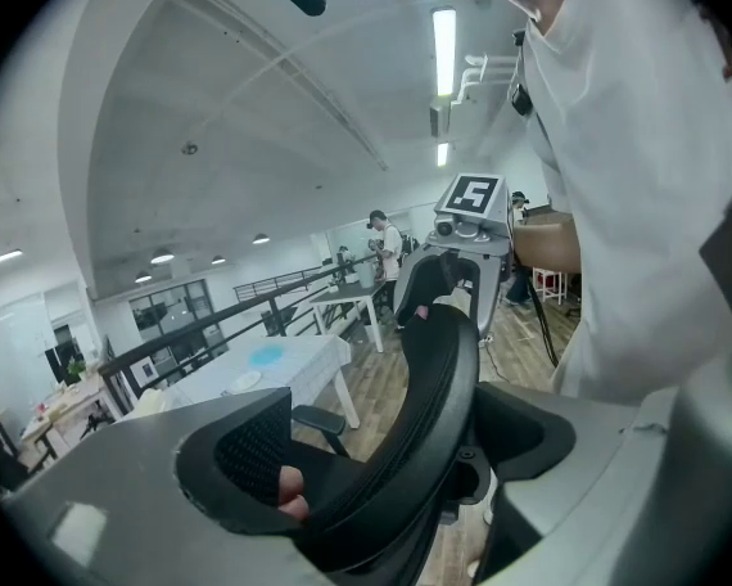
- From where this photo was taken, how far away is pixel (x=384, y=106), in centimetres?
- Roughly 267.7 centimetres
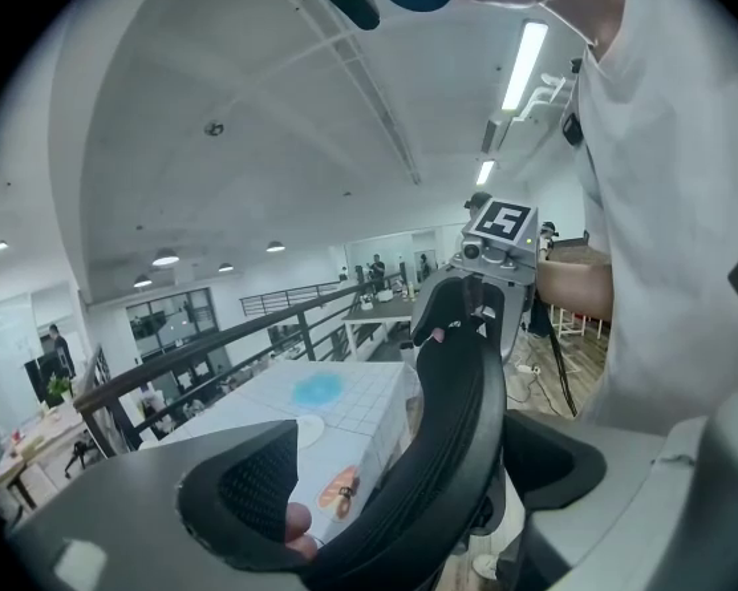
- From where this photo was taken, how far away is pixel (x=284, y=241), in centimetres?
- Roughly 641.4 centimetres
